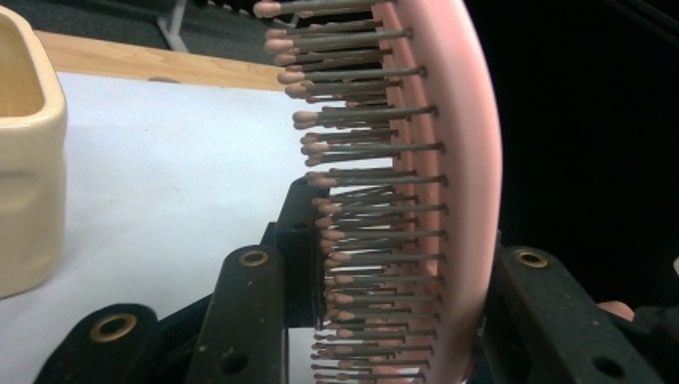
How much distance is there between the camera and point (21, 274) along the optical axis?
0.531ft

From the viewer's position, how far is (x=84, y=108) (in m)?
0.277

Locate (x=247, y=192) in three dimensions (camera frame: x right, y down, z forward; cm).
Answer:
(-8.0, 0.0, 30.1)

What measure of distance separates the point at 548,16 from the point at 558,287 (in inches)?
40.89

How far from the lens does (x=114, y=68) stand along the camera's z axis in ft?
1.173

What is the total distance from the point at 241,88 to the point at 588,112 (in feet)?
2.668

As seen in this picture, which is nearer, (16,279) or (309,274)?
(309,274)

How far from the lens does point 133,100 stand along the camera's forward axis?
12.25 inches

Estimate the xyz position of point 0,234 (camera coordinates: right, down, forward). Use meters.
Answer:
(-0.134, 0.017, 0.137)

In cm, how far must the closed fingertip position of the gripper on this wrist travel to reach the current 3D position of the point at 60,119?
11.6

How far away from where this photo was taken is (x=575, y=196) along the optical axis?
0.842m

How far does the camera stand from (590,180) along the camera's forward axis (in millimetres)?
819

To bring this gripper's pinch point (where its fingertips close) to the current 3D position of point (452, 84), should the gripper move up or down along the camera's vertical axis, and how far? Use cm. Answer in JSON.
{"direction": "up", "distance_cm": 2.6}

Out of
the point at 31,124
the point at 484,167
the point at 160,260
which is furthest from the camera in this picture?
the point at 160,260

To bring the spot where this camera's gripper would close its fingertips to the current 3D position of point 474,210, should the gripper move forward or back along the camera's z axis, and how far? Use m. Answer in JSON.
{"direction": "back", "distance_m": 0.049}

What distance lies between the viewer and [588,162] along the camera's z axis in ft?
2.686

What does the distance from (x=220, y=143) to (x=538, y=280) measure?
0.309 meters

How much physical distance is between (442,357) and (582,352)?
0.032 metres

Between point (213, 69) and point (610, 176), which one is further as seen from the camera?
point (610, 176)

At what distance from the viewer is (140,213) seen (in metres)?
0.238

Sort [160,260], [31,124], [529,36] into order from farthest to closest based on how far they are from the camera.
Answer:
1. [529,36]
2. [160,260]
3. [31,124]

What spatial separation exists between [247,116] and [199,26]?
175.3cm

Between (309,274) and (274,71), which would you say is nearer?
(309,274)

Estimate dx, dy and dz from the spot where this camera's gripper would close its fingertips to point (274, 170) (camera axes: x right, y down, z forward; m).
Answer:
(-0.073, -0.029, 0.226)

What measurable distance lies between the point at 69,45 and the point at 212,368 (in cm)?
42.8

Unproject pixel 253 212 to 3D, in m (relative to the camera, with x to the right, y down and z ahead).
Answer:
(-0.071, 0.016, 0.290)

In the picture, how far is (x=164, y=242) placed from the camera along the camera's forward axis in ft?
0.760
